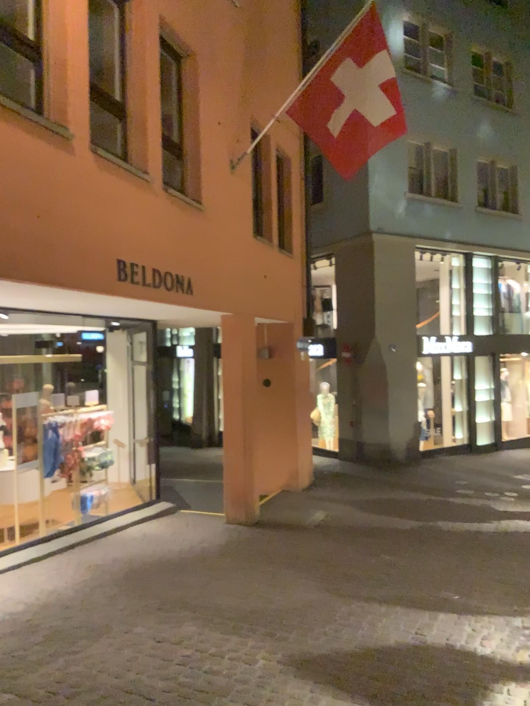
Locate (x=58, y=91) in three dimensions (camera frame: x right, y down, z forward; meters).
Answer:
(-1.44, -1.78, 4.14)

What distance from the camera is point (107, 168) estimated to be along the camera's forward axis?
15.2 feet

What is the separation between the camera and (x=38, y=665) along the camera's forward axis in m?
3.35

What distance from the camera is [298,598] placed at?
14.7 feet

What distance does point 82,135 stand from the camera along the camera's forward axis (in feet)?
14.2

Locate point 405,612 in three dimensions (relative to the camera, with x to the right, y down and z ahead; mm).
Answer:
(1026, 1932, 4281)

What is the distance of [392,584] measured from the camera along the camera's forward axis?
478 centimetres

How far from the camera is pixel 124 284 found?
466 cm

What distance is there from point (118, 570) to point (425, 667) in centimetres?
263

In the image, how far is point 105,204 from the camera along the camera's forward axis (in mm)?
4555

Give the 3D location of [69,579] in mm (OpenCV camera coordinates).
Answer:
(-1571, 1888, 4777)

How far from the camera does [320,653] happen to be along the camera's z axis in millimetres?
3643

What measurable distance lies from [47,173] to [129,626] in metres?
3.05

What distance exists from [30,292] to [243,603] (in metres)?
2.69

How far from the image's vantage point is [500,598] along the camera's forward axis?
454 cm
